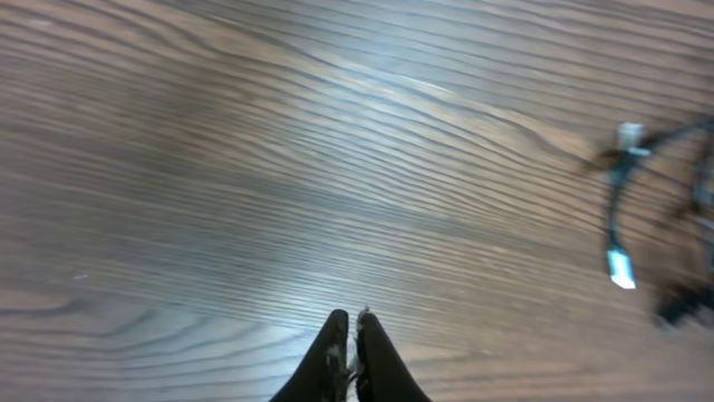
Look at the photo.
**Question:** Say whether point column 160, row 211 is located less than 100 millimetres from the camera that shot this.
a. Yes
b. No
**Answer:** b. No

**Question:** How much larger is the depth of point column 616, row 365 than that of point column 222, row 375?
a. 55 millimetres
b. 35 millimetres
**Answer:** a. 55 millimetres

**Question:** point column 679, row 295 or point column 412, row 190 nearer to camera
a. point column 679, row 295
b. point column 412, row 190
**Answer:** b. point column 412, row 190

**Question:** Report the depth value at point column 668, row 45.
a. 695 millimetres
b. 1246 millimetres
c. 388 millimetres
d. 217 millimetres
**Answer:** d. 217 millimetres

**Question:** I need the actual distance from point column 412, row 190 to point column 616, row 365, not the on-screen one.
a. 2294 millimetres
b. 498 millimetres
c. 1069 millimetres
d. 232 millimetres
**Answer:** d. 232 millimetres

**Question:** depth from camera for point column 343, row 175
a. 440 millimetres
b. 207 millimetres
c. 46 millimetres
d. 97 millimetres
**Answer:** b. 207 millimetres

**Question:** Point column 222, row 375 and point column 160, row 211: distance?
a. 113 millimetres
b. 54 millimetres
c. 25 millimetres
**Answer:** a. 113 millimetres

